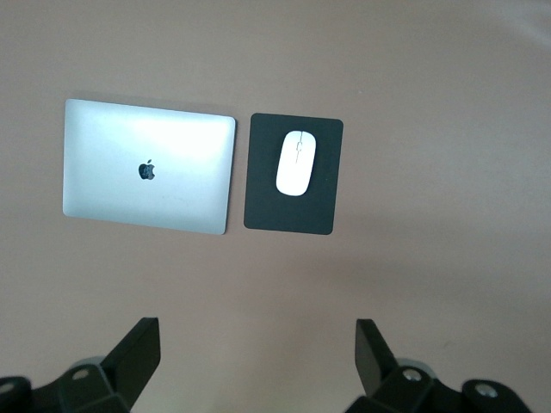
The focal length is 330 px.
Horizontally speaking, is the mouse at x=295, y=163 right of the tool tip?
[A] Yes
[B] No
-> A
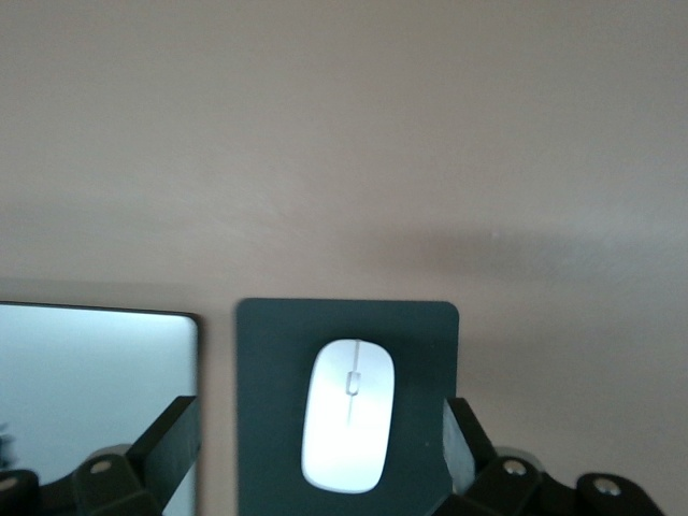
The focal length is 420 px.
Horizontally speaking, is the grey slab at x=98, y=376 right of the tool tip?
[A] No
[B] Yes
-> A
